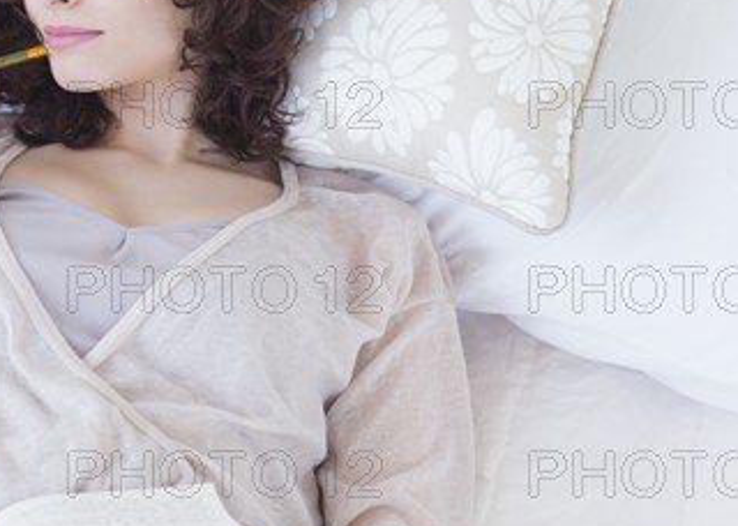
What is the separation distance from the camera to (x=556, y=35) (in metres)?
1.18

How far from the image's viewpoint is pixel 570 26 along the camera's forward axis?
3.88 ft

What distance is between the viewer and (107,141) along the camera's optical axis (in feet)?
4.20

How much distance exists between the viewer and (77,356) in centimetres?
110

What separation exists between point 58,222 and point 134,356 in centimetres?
13

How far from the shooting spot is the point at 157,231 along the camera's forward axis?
1.18m

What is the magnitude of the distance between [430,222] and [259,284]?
0.75 feet

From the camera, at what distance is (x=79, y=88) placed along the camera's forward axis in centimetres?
119

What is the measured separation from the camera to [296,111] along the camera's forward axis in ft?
4.14

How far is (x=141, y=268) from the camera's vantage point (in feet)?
3.80

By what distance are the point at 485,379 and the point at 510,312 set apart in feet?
0.21

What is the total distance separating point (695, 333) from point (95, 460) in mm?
525

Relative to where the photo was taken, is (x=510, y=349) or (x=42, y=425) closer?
(x=42, y=425)

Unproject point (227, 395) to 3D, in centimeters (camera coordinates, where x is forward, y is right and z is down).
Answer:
(113, -10, 10)

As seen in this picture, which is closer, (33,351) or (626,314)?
(33,351)

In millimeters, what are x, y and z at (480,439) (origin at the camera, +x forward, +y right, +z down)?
(1299, 93, 147)

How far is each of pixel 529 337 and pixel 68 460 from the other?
49cm

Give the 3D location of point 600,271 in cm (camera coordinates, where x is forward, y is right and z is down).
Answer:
(132, 20, 1)

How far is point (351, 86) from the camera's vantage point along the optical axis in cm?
123

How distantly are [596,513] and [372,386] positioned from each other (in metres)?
0.21

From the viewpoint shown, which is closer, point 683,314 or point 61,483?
point 61,483
